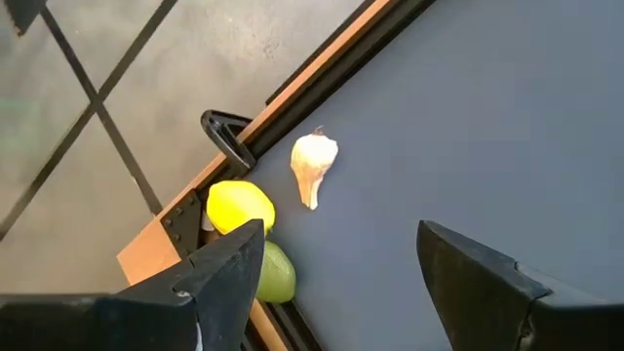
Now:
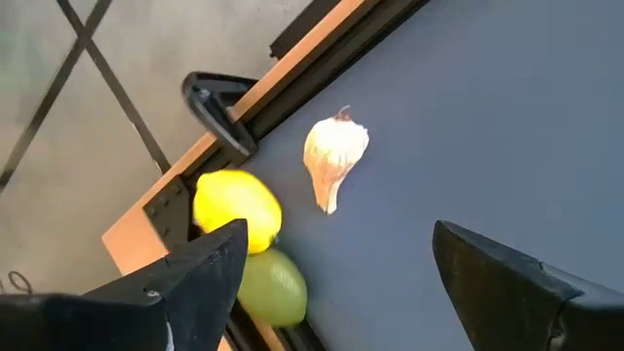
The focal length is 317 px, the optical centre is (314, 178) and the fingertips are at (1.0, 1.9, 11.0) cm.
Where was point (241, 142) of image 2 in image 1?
[244, 158]
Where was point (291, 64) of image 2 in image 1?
[282, 100]
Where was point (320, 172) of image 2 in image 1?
[303, 173]
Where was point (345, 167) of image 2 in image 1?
[321, 168]
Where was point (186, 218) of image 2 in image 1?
[197, 225]
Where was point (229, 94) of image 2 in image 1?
[235, 126]
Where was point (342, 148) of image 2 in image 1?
[318, 154]
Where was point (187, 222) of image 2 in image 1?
[198, 229]
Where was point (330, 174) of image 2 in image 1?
[310, 174]
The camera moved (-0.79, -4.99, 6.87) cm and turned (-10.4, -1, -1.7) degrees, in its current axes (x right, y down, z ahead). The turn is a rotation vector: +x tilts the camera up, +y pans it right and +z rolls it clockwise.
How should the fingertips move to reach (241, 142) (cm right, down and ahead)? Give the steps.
Match in image 1: (244, 158)
Lens distortion: small
With the camera's turn undone = (244, 158) rotated by (10.4, 1, 1.7) degrees = (249, 97)
Disparity in y = 97 - 142 = -45 px
Pixels from centre = 97 - 178 = -81 px
Depth = (focal length * move down - pixels from centre * move ahead) / disparity = (317 * (-4.99) - (-81) * 6.87) / (-45) = (-1581.83 - (-556.47)) / (-45) = -1025.36 / (-45) = 22.8 cm
Right of the camera = (x - centre x) * depth / focal length = (241 - 314) * 22.8 / 317 = -5.3 cm
Down from the camera = (y - centre y) * depth / focal length = (142 - 178) * 22.8 / 317 = -2.6 cm
Offset = (right, down, depth) - fingertips = (-5.3, -2.6, 22.8) - (1.0, 1.9, 11.0) = (-6.3, -4.5, 11.8) cm
Between the fingers? no
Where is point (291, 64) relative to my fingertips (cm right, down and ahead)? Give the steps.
Match in image 1: (282, 100)
Lens distortion: small
With the camera's turn undone = (282, 100) rotated by (10.4, 1, 1.7) degrees = (289, 35)
Disparity in y = 35 - 64 = -29 px
Pixels from centre = 35 - 178 = -143 px
Depth = (focal length * move down - pixels from centre * move ahead) / disparity = (317 * (-4.99) - (-143) * 6.87) / (-29) = (-1581.83 - (-982.41)) / (-29) = -599.42 / (-29) = 20.7 cm
Right of the camera = (x - centre x) * depth / focal length = (291 - 314) * 20.7 / 317 = -1.5 cm
Down from the camera = (y - centre y) * depth / focal length = (64 - 178) * 20.7 / 317 = -7.4 cm
Offset = (right, down, depth) - fingertips = (-1.5, -7.4, 20.7) - (1.0, 1.9, 11.0) = (-2.5, -9.3, 9.7) cm
Between the fingers? no
